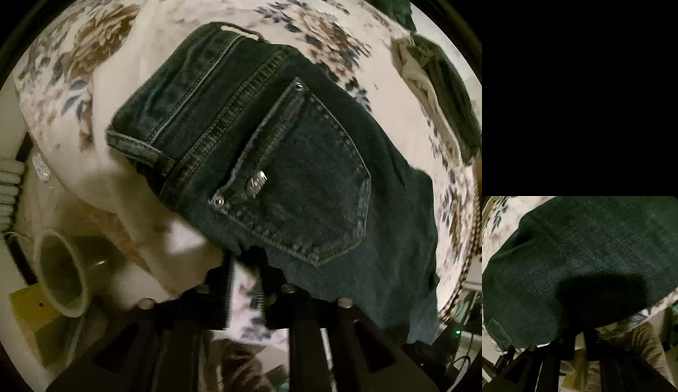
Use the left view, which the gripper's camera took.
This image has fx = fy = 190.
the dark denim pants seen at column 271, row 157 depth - 15cm
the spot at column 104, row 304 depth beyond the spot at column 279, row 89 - 34cm
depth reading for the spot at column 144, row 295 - 53cm
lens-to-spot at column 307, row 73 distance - 15cm
